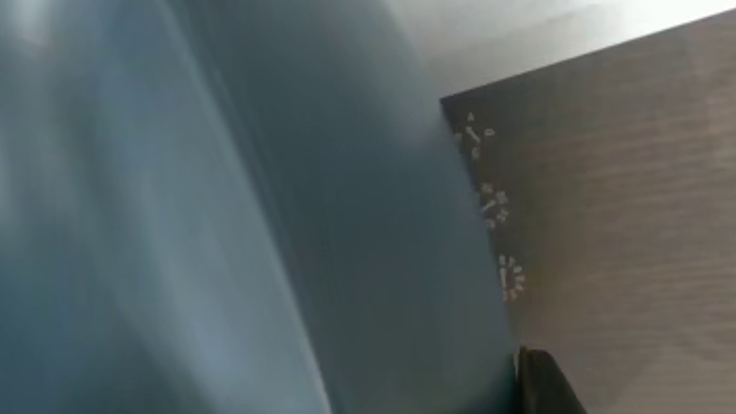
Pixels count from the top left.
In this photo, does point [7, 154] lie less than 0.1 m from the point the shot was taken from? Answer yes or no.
no
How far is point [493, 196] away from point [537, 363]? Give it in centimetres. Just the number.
6.0
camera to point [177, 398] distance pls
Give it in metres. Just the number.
0.163
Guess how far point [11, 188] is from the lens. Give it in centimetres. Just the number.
17.6
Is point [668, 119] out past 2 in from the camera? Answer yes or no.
yes
